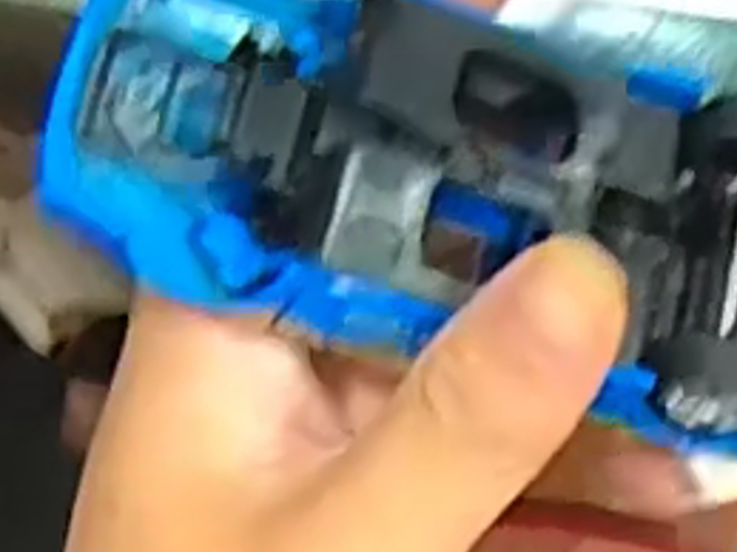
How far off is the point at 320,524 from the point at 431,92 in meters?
0.065

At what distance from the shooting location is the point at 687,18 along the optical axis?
316 millimetres

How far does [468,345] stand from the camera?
0.743ft

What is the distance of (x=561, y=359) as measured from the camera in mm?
221

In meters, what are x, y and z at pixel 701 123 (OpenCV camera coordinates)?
(0.051, -0.023, 0.263)

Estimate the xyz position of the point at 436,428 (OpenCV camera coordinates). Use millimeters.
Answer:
(9, 20, 228)

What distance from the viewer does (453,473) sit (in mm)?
228

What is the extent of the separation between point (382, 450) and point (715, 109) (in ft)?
0.252

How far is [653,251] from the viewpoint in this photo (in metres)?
0.267

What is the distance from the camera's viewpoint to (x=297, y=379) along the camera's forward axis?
258 millimetres

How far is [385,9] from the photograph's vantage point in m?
0.254

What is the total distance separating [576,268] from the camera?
0.709 ft

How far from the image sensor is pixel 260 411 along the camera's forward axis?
0.833ft

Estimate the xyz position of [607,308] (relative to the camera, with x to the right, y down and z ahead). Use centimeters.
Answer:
(3.0, 0.4, 21.8)
